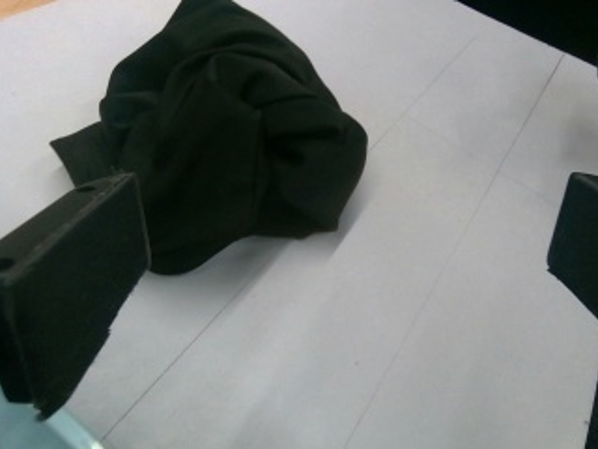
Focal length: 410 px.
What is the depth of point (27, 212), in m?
0.236
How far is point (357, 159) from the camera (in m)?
0.243
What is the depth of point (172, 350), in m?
0.207
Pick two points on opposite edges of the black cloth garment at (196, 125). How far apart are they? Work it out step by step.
True size ~ 15.9 cm
Endpoints: (133, 53), (293, 236)
Apparent size = sqrt((293 - 133)**2 + (236 - 53)**2) = 243 px
